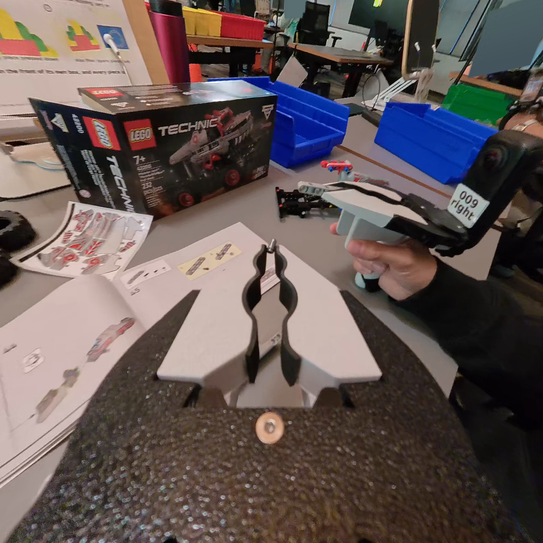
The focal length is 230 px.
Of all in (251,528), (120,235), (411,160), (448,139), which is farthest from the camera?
(411,160)

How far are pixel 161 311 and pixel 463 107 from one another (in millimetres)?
1687

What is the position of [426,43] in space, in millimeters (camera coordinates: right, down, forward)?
(612, -904, 903)

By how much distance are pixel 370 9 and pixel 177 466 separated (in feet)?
25.79

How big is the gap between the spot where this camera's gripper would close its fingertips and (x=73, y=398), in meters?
0.20

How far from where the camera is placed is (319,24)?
138.64 inches

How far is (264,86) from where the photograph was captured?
650mm

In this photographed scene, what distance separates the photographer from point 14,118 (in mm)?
268

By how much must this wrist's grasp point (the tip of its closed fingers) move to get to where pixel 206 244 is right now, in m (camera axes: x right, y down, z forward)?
(-0.093, -0.024, 0.175)

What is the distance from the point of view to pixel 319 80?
4.27 meters

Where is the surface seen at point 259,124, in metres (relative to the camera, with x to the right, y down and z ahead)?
(-0.020, -0.248, 0.385)

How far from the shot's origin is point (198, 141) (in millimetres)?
321

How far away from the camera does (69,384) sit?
185 millimetres

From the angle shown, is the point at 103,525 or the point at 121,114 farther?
the point at 121,114

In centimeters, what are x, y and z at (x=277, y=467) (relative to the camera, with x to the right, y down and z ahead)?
(0.1, 3.8, 4.4)

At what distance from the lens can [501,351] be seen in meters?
0.24

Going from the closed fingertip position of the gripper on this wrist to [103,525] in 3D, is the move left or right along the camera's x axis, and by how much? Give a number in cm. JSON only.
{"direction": "left", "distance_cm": 2.8}

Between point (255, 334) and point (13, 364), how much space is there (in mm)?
254

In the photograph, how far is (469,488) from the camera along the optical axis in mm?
44

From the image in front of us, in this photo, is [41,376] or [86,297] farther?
[86,297]

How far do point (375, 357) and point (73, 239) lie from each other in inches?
14.95

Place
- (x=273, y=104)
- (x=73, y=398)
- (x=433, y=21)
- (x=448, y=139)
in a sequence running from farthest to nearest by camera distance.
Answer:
(x=433, y=21)
(x=448, y=139)
(x=273, y=104)
(x=73, y=398)

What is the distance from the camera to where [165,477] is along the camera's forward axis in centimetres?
4.3

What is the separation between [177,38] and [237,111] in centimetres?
26.0

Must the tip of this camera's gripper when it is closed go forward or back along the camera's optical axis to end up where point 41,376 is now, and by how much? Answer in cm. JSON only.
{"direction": "forward", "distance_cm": 3.7}

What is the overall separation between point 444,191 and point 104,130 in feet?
2.24

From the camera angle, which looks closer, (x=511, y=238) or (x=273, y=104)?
(x=273, y=104)
